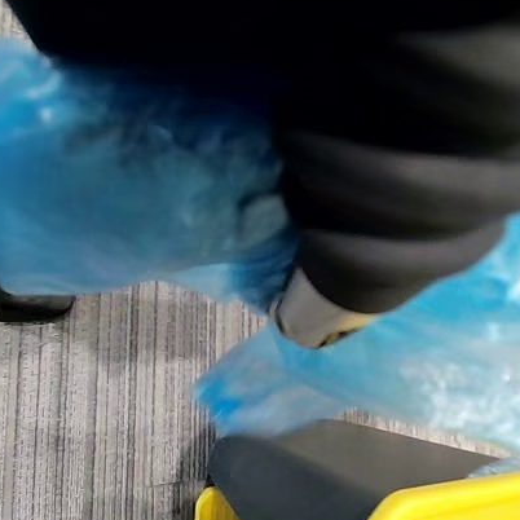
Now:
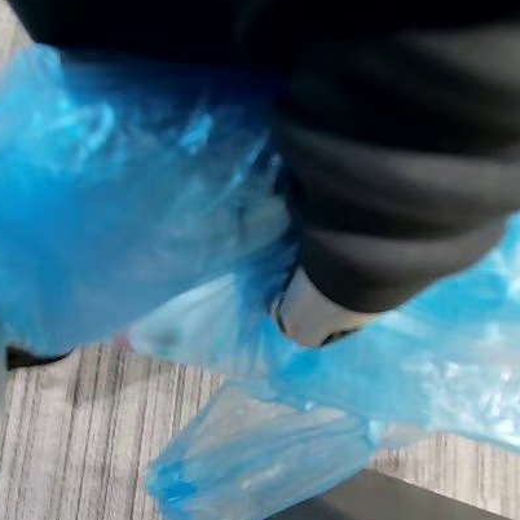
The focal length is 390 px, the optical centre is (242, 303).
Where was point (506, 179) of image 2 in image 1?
on the gripper
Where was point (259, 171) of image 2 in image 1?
moved
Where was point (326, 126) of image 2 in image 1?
on the gripper
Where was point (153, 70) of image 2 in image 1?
moved
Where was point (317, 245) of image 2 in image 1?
on the gripper
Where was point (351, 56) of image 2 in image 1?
on the gripper
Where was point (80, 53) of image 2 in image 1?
on the gripper
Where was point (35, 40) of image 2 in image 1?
on the gripper
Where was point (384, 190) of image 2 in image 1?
on the gripper
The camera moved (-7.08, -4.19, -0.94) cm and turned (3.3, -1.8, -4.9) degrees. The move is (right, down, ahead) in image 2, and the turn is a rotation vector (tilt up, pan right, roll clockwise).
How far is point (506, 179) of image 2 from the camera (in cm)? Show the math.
Match in image 1: it moves with the camera, so can't triangulate
Estimated depth ≈ 4.8 cm
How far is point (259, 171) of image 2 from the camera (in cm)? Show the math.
Match in image 1: it moved, so can't triangulate
Estimated depth ≈ 7.7 cm
